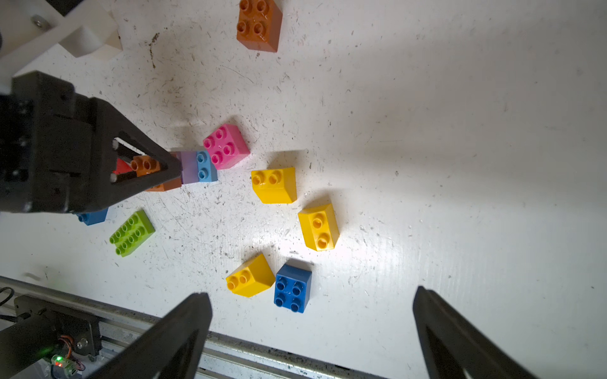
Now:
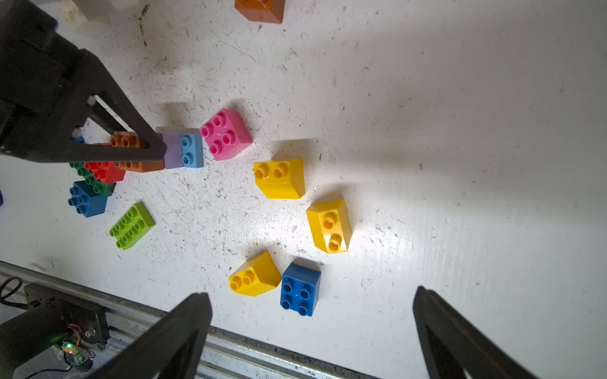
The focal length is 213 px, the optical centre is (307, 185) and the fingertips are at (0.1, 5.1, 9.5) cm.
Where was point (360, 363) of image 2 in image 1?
[349, 359]
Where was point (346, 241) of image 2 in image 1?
[333, 240]
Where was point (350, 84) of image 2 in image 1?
[335, 103]
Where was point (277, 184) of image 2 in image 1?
[272, 189]
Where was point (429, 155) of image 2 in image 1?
[404, 163]
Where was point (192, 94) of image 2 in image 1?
[196, 110]
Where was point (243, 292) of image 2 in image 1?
[239, 292]
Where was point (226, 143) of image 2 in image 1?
[226, 153]
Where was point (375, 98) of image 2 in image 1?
[357, 115]
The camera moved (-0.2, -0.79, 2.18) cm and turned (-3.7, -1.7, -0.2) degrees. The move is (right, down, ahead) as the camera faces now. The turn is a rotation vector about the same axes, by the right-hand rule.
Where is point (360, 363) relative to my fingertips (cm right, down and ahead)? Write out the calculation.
Same point in image 1: (349, 359)
Lens distortion: small
Corrected for the turn = (349, 359) rotated by (3.7, 1.7, 0.2) degrees = (353, 338)
Disparity in y = 338 - 363 = -25 px
Pixels from centre = 338 - 185 = 153 px
Depth = (focal length * move down - pixels from centre * move ahead) / disparity = (213 * (-0.79) - 153 * 2.18) / (-25) = (-168.27 - 333.54) / (-25) = -501.81 / (-25) = 20.1 cm
Right of the camera: about 5.0 cm
Down from the camera: about 15.7 cm
Offset = (right, down, depth) - fingertips = (5.0, 15.7, 20.1) - (0.1, 5.1, 9.5) = (4.9, 10.6, 10.6) cm
Would the fingertips close on that exact spot? no
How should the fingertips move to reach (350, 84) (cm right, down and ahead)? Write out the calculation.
Same point in image 1: (335, 103)
Lens distortion: small
Corrected for the turn = (335, 103) rotated by (3.7, 1.7, 0.2) degrees = (343, 86)
Disparity in x = 343 - 350 = -7 px, too small to triangulate
Depth by eye: about 16.4 cm
Right of the camera: about 3.3 cm
Down from the camera: about -7.2 cm
Offset = (right, down, depth) - fingertips = (3.3, -7.2, 16.4) - (0.1, 5.1, 9.5) = (3.2, -12.3, 6.9) cm
Would the fingertips close on that exact spot? no
